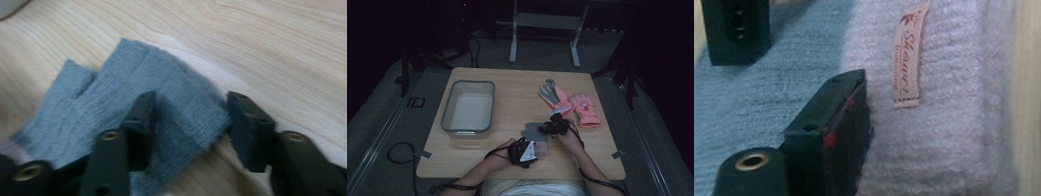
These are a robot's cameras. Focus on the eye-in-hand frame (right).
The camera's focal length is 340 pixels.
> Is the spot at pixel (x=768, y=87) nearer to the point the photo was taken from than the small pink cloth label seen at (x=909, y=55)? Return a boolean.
false
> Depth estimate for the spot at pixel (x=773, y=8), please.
Estimated at 19.5 cm.
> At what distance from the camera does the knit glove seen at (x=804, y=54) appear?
Roughly 14.6 cm from the viewpoint.
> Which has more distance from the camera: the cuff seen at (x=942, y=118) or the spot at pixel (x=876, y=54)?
The spot at pixel (x=876, y=54) lies farther out.
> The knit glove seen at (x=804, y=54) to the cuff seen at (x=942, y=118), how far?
Looks like 7.8 cm.
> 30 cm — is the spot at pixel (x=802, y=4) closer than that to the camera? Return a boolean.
true
